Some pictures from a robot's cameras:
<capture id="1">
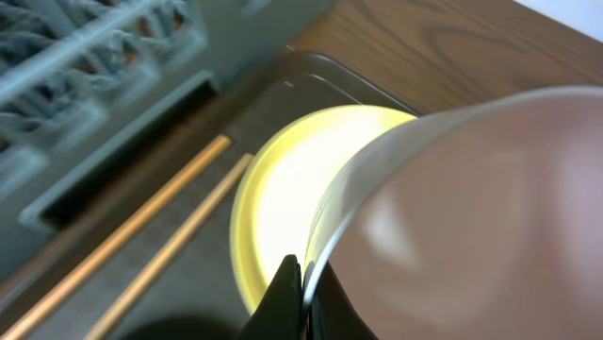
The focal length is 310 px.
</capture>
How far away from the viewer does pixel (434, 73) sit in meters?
0.287

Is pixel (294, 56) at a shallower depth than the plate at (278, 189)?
no

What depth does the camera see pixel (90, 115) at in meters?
0.174

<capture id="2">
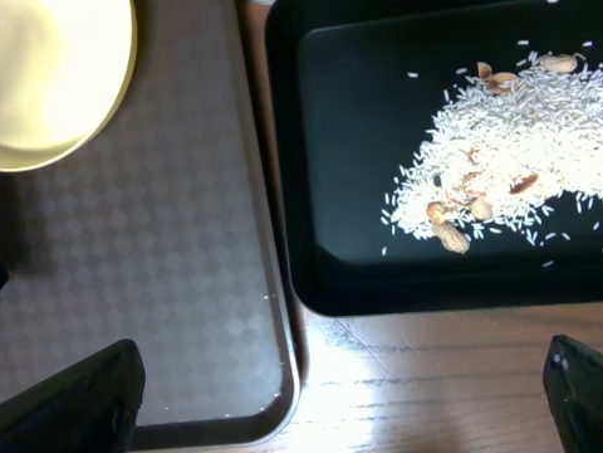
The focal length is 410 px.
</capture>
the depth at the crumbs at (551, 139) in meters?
0.235

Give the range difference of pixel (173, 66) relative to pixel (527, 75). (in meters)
0.045

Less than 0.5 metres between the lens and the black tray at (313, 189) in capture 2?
yes

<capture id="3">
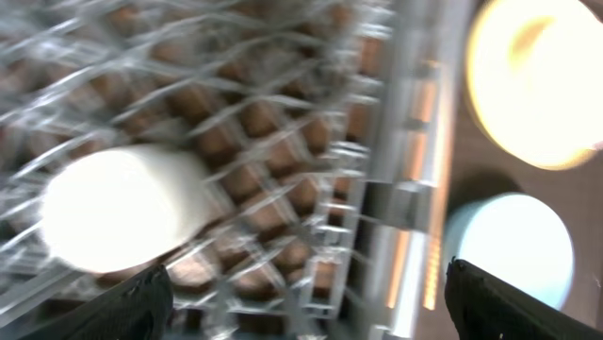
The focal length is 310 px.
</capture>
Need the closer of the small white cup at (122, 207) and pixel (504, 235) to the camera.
small white cup at (122, 207)

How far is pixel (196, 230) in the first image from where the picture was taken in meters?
0.211

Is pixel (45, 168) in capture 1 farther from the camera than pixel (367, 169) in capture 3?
no

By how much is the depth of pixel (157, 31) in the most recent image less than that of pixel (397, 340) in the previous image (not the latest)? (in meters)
0.041

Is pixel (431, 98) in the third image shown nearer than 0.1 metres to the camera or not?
no

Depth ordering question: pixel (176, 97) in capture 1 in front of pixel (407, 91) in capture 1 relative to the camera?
yes

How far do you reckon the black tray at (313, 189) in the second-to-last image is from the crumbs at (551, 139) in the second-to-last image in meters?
0.152

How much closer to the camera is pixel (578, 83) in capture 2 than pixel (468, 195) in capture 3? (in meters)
0.082

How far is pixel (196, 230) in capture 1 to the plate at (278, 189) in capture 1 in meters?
0.063

